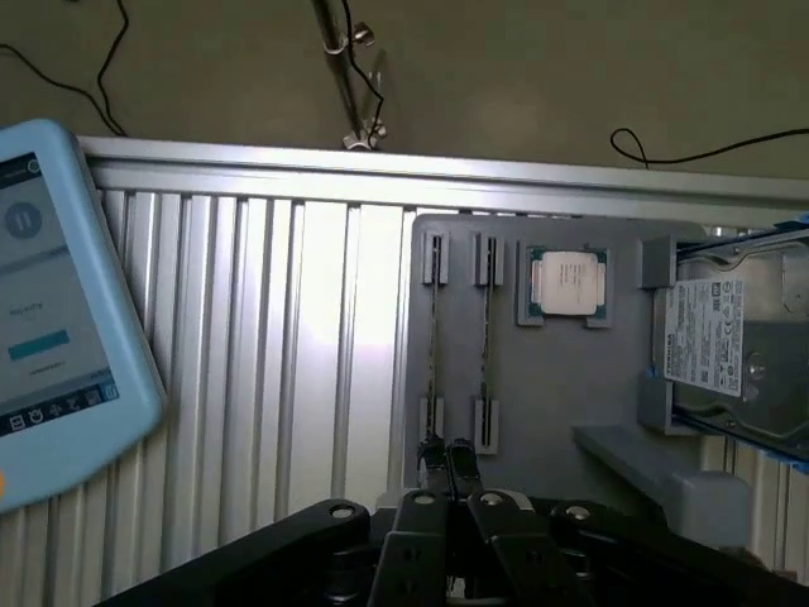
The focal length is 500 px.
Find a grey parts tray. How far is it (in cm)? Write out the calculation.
Pixel: (565, 372)
Edges: (407, 350), (647, 366)
Size in the image = √((647 − 407)² + (366 − 350)²) = 241 px
Actual size ≈ 16.7 cm
Distance from the camera = focal length × actual size / size in the image = 500 × 16.7 / 241 = 34.6 cm
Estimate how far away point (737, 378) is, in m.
0.248
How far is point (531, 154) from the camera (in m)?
1.191
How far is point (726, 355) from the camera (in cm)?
25.7
